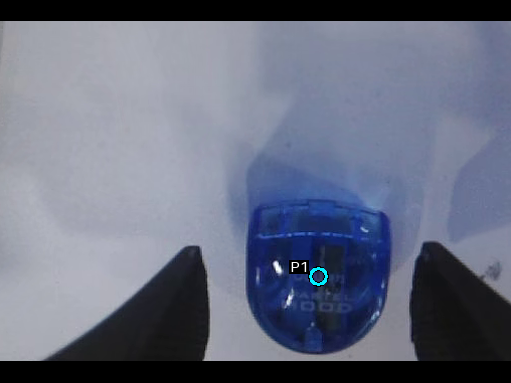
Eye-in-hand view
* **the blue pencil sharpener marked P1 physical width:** 4 cm
